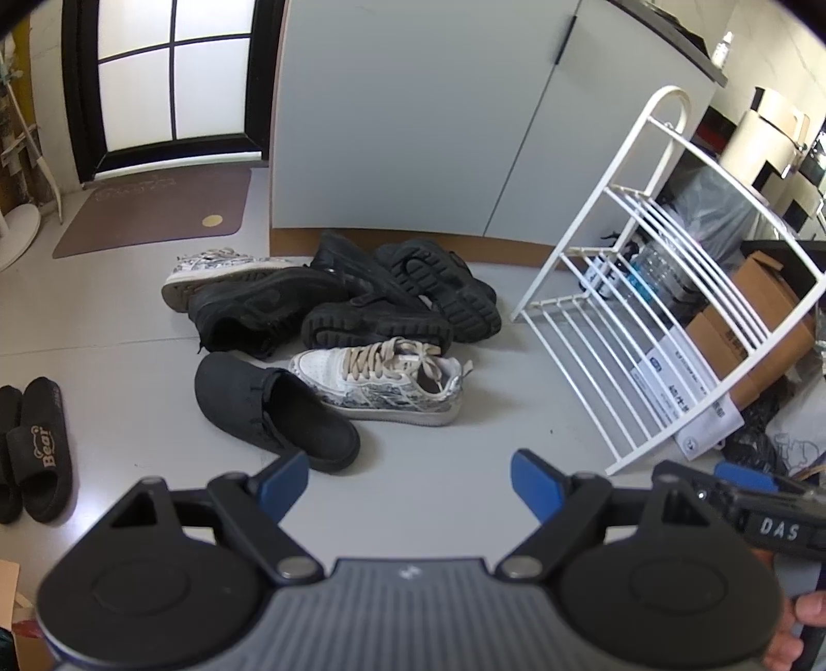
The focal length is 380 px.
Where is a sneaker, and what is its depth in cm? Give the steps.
Location: (382, 382)
Edges: (377, 421), (382, 341)
Apparent size = √((382 − 377)² + (421 − 341)²) = 80 px
True size ≈ 13.1 cm
Distance = focal length × true size / apparent size = 380 × 13.1 / 80 = 62.2 cm
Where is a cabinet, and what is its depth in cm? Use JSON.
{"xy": [413, 114], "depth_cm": 58.2}
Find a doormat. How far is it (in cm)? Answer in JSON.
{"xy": [155, 212], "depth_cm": 82.8}
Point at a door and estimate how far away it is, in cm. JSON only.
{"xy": [171, 78], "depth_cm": 71.0}
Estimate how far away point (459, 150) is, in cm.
66.5
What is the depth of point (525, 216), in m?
0.842
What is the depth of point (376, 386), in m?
0.587
